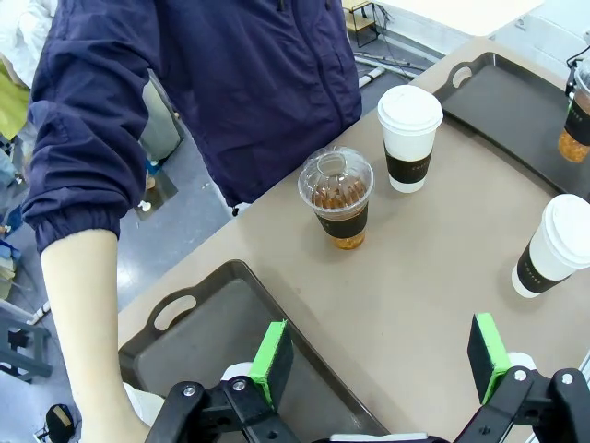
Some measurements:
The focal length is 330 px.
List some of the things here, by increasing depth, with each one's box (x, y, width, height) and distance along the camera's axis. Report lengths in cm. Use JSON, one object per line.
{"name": "white paper cup", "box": [512, 194, 78, 104], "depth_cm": 27.3}
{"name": "clear plastic cup", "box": [298, 147, 76, 102], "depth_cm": 38.8}
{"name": "white paper cup", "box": [378, 85, 65, 108], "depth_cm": 39.9}
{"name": "dark brown serving tray", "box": [119, 260, 268, 181], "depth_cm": 50.2}
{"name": "dark brown serving tray", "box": [434, 53, 156, 148], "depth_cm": 55.3}

